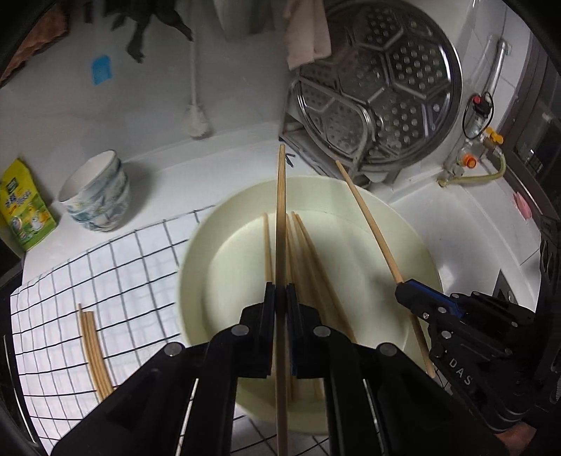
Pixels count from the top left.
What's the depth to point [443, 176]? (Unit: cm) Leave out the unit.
45.6
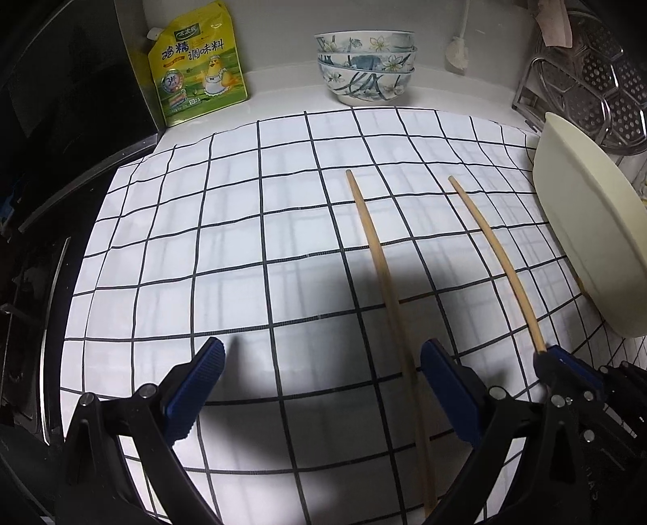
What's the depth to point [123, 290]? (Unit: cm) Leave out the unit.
13.3
